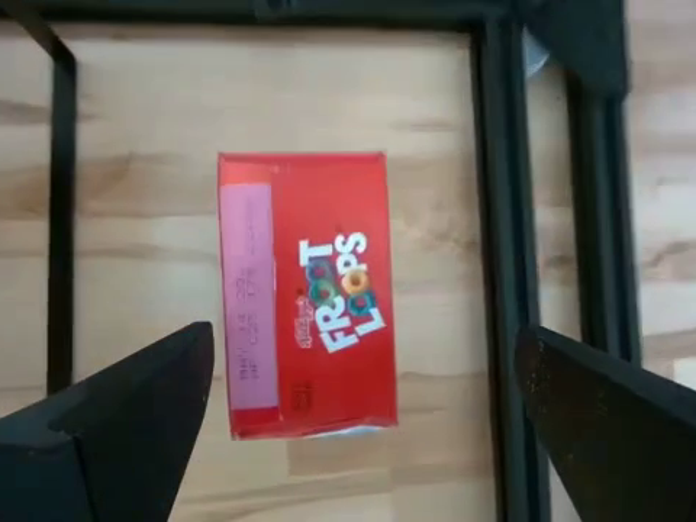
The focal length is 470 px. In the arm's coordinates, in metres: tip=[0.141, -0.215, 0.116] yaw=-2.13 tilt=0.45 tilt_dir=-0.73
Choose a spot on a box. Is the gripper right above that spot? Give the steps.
Box: at (303, 202)
Spot straight below the gripper: (361, 341)
Gap right in the image ≈ -0.014 m
Gap up in the image ≈ 0.036 m
Image right, in the arm's axes = (cos(yaw), sin(yaw)) = (cos(-2.13), sin(-2.13)) = (-0.531, -0.848)
Image up, in the arm's axes = (-sin(yaw), cos(yaw)) = (0.848, -0.531)
Move = gap right · image right + gap up · image up = -0.014 · (-0.531, -0.848) + 0.036 · (0.848, -0.531) = (0.038, -0.007) m
Target = tip + move = (0.141, -0.215) + (0.038, -0.007) = (0.179, -0.222) m
Length of the move = √(0.038² + (-0.007)²) = 0.039 m
Lined up (within 0.02 m)? 0.039 ≥ 0.02, so no
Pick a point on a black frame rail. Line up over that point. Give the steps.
Black frame rail: at (576, 26)
Spot straight below the gripper: (361, 341)
Gap right in the image ≈ 0.130 m
Gap up in the image ≈ 0.154 m
Image right, in the arm's axes = (cos(yaw), sin(yaw)) = (cos(-2.13), sin(-2.13)) = (-0.531, -0.848)
Image up, in the arm's axes = (-sin(yaw), cos(yaw)) = (0.848, -0.531)
Move = gap right · image right + gap up · image up = 0.130 · (-0.531, -0.848) + 0.154 · (0.848, -0.531) = (0.062, -0.192) m
Target = tip + move = (0.141, -0.215) + (0.062, -0.192) = (0.203, -0.407) m
Length of the move = √(0.062² + (-0.192)²) = 0.202 m
Lined up to begin with (within 0.02 m)? 0.202 ≥ 0.02, so no
